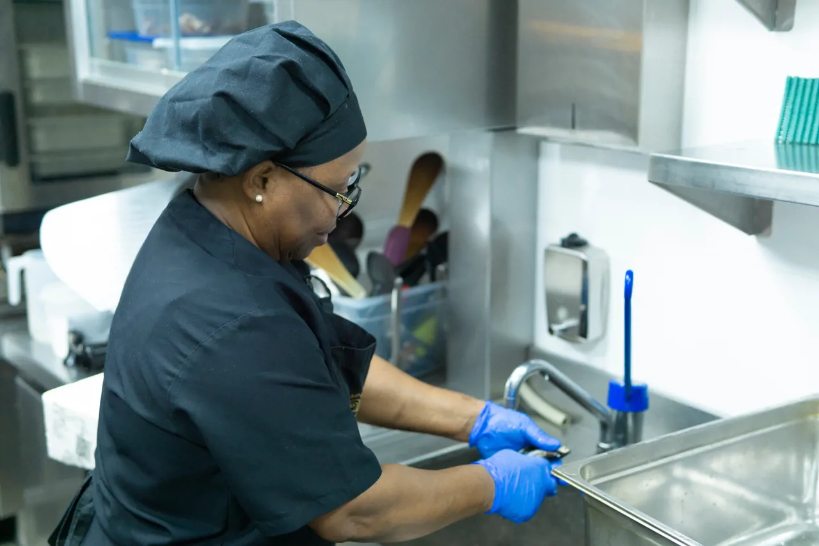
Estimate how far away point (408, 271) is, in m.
1.940
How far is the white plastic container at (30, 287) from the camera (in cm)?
219.1
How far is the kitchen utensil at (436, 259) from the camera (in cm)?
193.1
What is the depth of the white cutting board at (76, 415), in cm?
161.5
